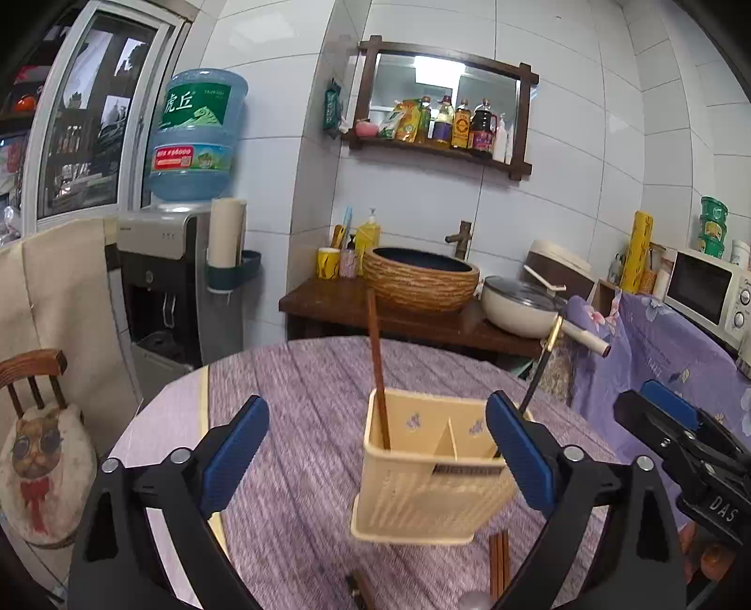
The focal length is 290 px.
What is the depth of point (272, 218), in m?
0.778
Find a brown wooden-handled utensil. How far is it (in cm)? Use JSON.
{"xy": [378, 362], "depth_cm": 21.8}
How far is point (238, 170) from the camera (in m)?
0.731
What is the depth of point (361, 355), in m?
0.568
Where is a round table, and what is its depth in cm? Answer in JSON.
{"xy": [301, 423], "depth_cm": 37.0}
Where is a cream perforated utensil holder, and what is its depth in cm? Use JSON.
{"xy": [430, 474], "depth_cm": 17.2}
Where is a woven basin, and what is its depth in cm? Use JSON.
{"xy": [420, 279], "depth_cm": 75.6}
